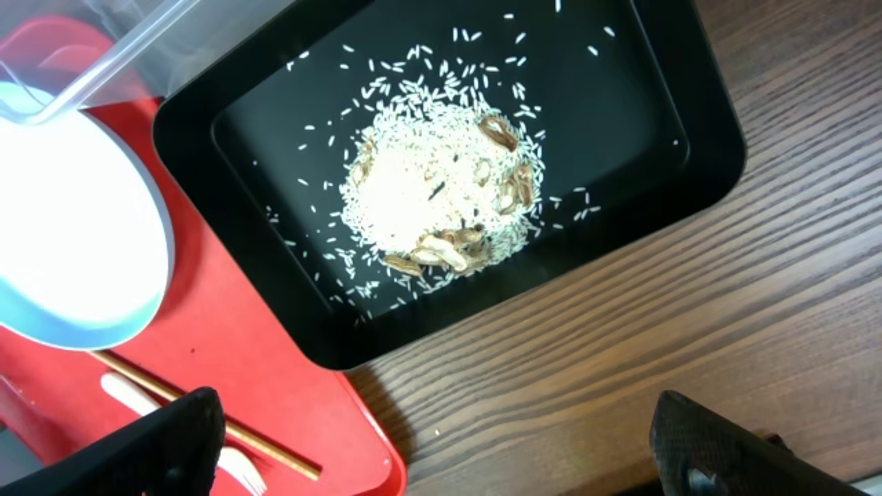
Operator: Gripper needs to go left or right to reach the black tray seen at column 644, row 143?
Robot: Right.
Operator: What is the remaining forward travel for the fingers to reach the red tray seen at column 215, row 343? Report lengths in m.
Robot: Roughly 0.201 m.
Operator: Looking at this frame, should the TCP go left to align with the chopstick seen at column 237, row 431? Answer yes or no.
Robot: Yes.
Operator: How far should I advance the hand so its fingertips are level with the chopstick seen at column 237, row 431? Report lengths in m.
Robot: Roughly 0.191 m.
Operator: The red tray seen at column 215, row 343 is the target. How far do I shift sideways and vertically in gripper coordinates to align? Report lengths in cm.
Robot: Left 16.7 cm, then down 13.4 cm.
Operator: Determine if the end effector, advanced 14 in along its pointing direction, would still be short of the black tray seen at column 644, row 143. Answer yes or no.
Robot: No.
